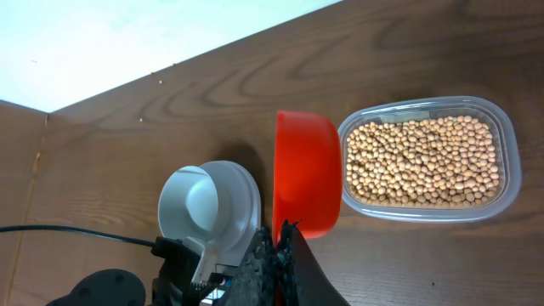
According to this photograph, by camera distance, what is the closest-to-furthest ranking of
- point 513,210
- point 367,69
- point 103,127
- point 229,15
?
1. point 513,210
2. point 367,69
3. point 229,15
4. point 103,127

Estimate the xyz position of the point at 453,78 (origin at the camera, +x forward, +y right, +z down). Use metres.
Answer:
(0.332, 0.224, -0.089)

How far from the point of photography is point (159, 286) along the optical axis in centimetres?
33.0

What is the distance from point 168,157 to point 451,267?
0.497m

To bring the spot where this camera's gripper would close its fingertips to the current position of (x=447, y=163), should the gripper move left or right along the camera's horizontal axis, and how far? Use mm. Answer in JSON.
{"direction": "right", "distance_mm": 180}

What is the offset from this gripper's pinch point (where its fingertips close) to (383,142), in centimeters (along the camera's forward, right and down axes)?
(21.3, 12.8, -4.5)

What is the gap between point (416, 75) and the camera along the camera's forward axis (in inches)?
13.97

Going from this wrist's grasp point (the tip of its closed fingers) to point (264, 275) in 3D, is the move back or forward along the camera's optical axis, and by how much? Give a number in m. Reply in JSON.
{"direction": "back", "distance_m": 0.028}

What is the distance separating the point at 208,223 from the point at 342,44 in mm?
340

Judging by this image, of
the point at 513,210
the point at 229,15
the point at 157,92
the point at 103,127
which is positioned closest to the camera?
the point at 513,210

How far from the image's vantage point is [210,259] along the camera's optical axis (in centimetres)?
31.7

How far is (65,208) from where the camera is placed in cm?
73.4

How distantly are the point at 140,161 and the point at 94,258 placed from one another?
24.9cm

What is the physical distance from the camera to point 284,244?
0.079 meters

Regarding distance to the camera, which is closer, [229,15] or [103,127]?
[229,15]

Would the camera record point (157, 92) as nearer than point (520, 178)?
No

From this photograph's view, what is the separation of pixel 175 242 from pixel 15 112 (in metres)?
0.895

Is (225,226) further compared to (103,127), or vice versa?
(103,127)

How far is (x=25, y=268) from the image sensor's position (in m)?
0.772

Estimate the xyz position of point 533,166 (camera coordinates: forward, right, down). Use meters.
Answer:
(0.280, 0.270, 0.015)

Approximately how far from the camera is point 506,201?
0.758ft

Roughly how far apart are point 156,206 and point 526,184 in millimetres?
563

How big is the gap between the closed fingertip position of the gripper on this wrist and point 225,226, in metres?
0.315

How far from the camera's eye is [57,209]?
2.475ft

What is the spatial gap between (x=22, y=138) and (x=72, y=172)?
0.278 metres

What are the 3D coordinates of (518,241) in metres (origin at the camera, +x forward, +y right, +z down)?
(0.273, 0.249, 0.090)

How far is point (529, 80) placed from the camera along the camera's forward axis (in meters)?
0.295
